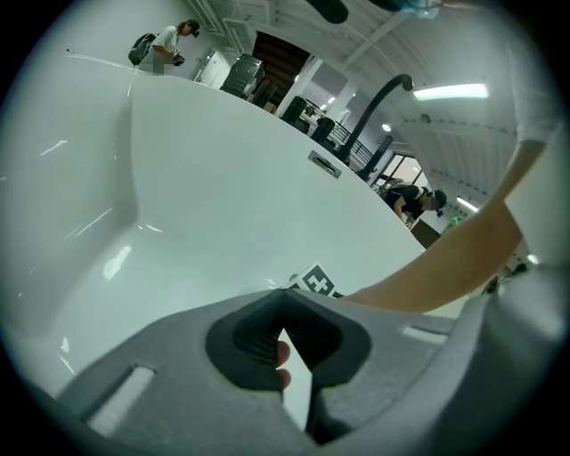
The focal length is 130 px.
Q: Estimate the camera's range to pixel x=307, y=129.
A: 248.5 cm.
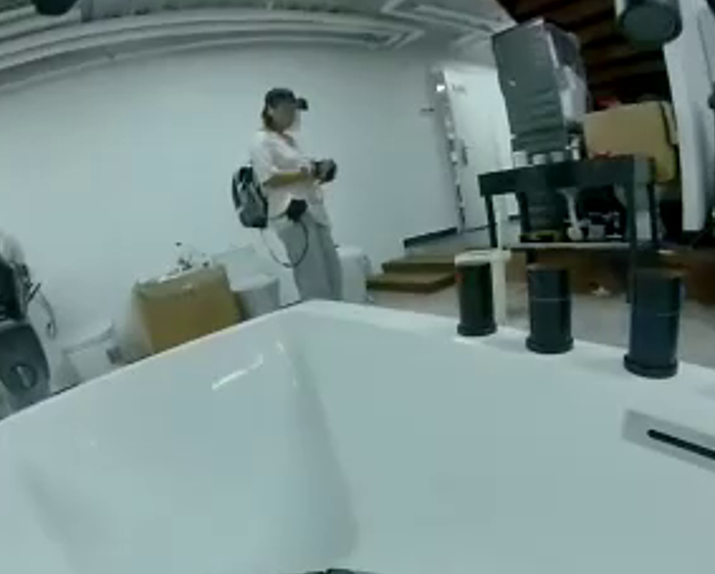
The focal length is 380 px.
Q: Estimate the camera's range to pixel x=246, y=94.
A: 342.4 cm.
